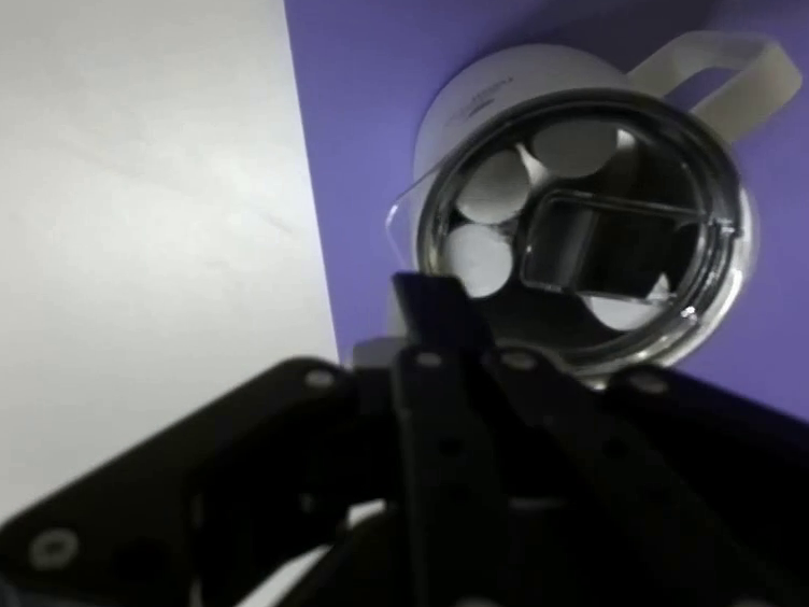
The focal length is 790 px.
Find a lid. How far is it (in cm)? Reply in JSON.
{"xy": [582, 214], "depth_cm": 21.6}
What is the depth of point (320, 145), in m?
0.315
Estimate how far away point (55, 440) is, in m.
0.385
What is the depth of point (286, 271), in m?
0.337
